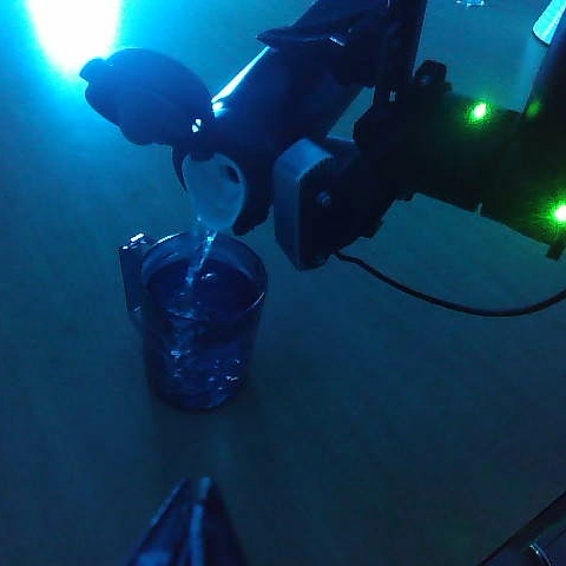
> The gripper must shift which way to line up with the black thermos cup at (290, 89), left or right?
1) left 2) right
2
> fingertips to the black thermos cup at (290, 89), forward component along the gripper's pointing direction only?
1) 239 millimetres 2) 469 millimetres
1
